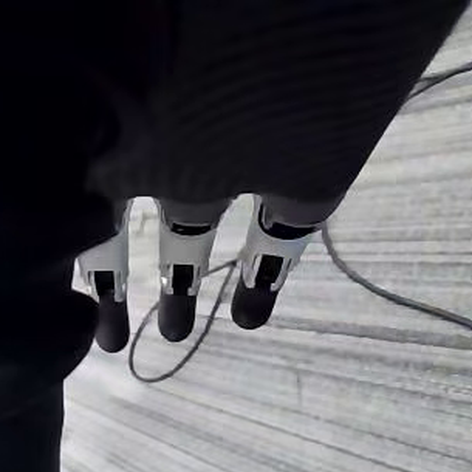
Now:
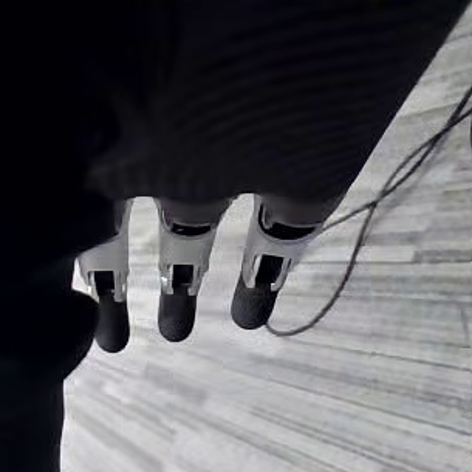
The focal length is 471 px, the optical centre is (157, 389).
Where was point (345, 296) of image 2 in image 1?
[203, 350]
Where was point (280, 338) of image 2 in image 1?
[143, 384]
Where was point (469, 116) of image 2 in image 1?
hidden
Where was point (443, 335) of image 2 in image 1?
[281, 399]
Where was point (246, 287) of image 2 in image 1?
on the gripper
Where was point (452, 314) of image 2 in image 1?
[290, 380]
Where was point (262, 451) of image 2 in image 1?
out of view
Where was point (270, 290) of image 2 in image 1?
on the gripper
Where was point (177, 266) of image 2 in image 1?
on the gripper
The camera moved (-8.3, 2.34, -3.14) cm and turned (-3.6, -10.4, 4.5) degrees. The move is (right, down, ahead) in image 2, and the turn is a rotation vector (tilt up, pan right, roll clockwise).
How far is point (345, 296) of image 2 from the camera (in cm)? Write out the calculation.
Same point in image 1: (203, 350)
Lens distortion: small
Corrected for the turn = (203, 350) rotated by (3.6, 10.4, -4.5) degrees = (288, 311)
Parallax in x = 288 - 345 = -57 px
Pixels from centre = 288 - 157 = 131 px
Depth = (focal length * move right - pixels from centre * move ahead) / parallax = (471 * (-8.3) - 131 * (-3.14)) / (-57) = (-3909.3 - (-411.34)) / (-57) = -3497.96 / (-57) = 61.4 cm
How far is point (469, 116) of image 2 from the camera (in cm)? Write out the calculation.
Same point in image 1: hidden, so can't triangulate
Estimated depth: about 54.7 cm
